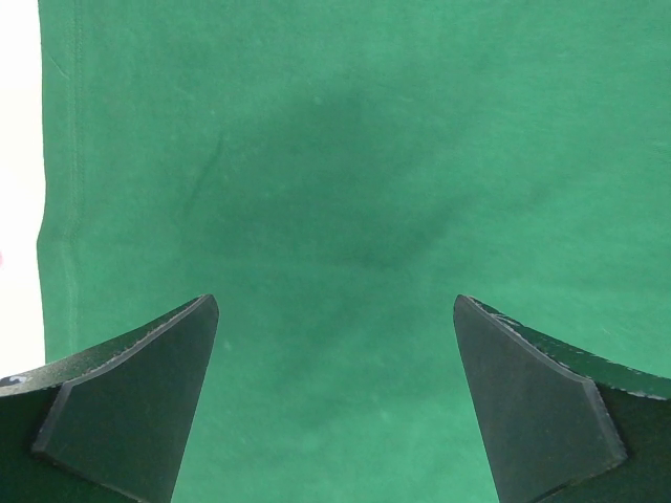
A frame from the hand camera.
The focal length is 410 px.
Along the line the hand is pointing, how far ahead of the fingertips does the green cloth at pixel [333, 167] lie?
(a) 11.9 cm (b) 4.2 cm (c) 7.1 cm
(c)
